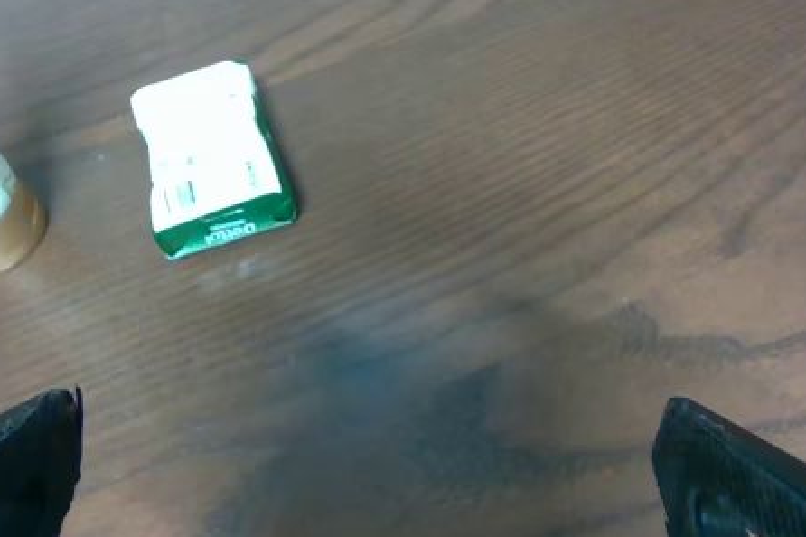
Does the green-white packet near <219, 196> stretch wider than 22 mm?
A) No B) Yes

B

